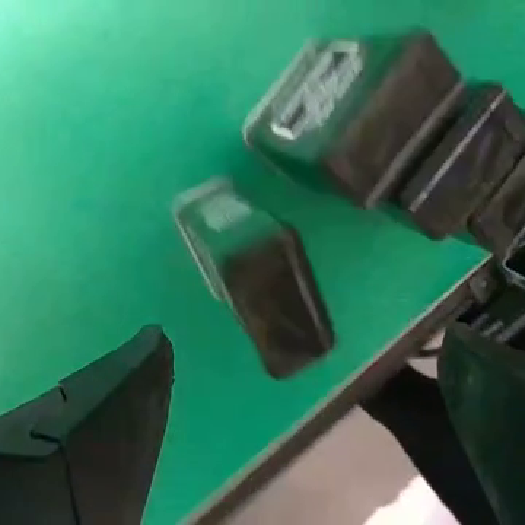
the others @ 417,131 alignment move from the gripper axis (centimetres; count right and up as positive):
(+4.3, +4.4)
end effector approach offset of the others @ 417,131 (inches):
2.8
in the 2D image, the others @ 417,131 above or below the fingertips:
above
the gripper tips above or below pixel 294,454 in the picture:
above
